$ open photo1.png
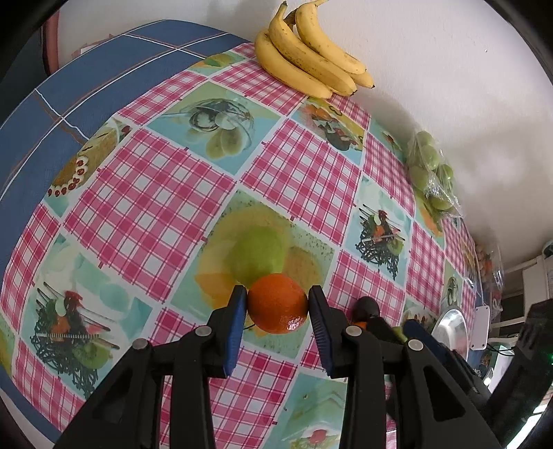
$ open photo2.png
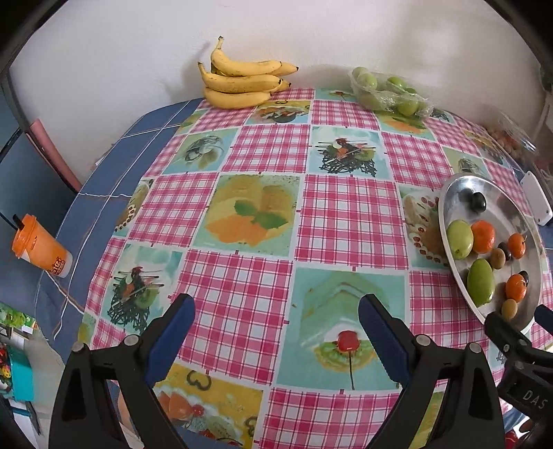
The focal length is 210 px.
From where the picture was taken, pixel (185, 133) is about 0.375 meters away.
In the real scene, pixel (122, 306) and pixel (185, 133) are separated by 0.348 meters, point to point.
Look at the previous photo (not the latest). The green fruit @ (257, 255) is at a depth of 0.141 meters.
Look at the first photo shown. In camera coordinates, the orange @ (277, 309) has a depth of 0.107 meters.
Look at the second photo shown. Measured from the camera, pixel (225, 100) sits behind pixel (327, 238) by 0.165 meters.
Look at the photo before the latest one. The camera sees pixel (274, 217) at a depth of 0.191 meters.
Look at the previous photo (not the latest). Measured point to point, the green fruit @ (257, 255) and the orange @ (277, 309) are 0.044 meters apart.
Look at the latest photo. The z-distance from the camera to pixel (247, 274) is 0.209 meters.
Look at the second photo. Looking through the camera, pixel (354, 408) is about 0.128 meters away.
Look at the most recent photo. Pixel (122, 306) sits 0.203 meters from the camera.
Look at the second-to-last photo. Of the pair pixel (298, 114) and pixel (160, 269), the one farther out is pixel (298, 114).
